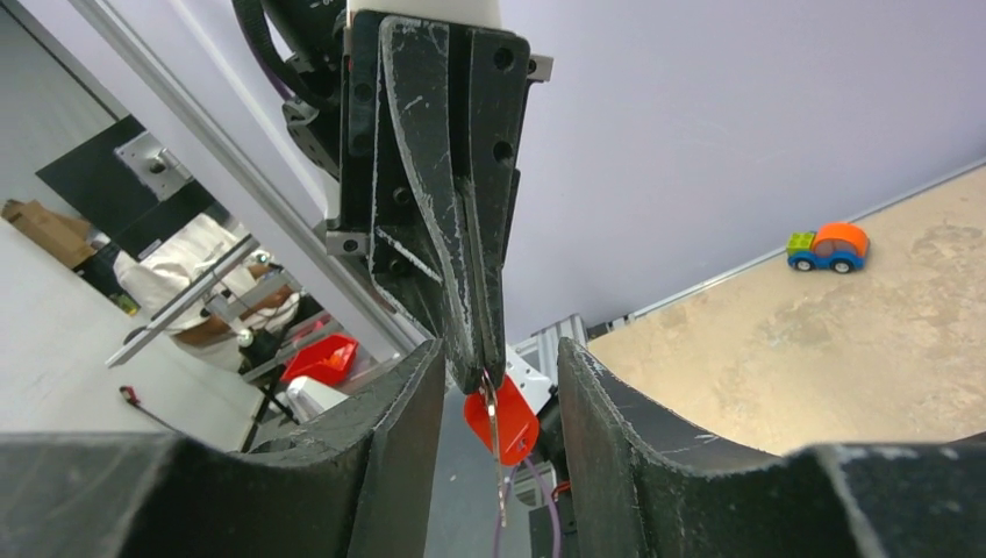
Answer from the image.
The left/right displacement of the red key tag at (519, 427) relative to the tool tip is eight millimetres right.
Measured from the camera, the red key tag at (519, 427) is one hundred seventy-one millimetres away.
